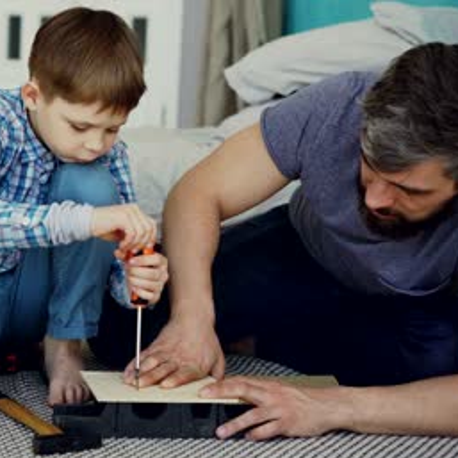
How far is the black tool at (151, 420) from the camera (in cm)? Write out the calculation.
Edges: (52, 415), (239, 415)
True size across the line of sight ≈ 25.1 cm
Apparent size = 239 − 52 = 187 px
Focal length ≈ 1850 px
Depth = focal length × true size / apparent size = 1850 × 25.1 / 187 = 248.3 cm
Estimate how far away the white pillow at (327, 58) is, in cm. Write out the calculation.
Edges: (227, 85), (397, 35)
True size across the line of sight ≈ 34.8 cm
Apparent size = √((397 − 227)² + (85 − 35)²) = 177 px
Depth = focal length × true size / apparent size = 1850 × 34.8 / 177 = 363.7 cm
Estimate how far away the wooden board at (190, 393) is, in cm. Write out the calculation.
Edges: (84, 380), (338, 385)
True size across the line of sight ≈ 34.1 cm
Apparent size = √((338 − 84)² + (385 − 380)²) = 254 px
Depth = focal length × true size / apparent size = 1850 × 34.1 / 254 = 248.4 cm
